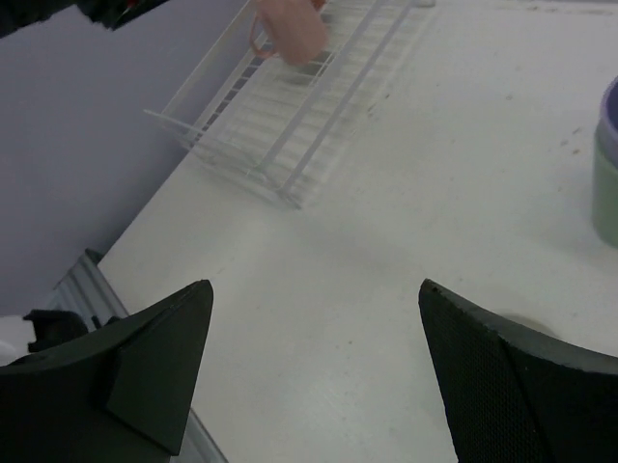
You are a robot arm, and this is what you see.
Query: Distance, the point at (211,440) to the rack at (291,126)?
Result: 380 millimeters.
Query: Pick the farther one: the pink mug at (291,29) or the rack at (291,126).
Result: The pink mug.
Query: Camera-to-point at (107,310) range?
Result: 610 millimeters.
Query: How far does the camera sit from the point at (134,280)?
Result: 622 millimeters.
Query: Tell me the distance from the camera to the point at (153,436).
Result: 97 millimeters.
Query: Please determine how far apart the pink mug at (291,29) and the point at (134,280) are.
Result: 462 millimeters.
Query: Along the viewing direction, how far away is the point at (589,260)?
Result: 346 millimeters.
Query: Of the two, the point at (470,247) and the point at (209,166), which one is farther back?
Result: The point at (209,166).
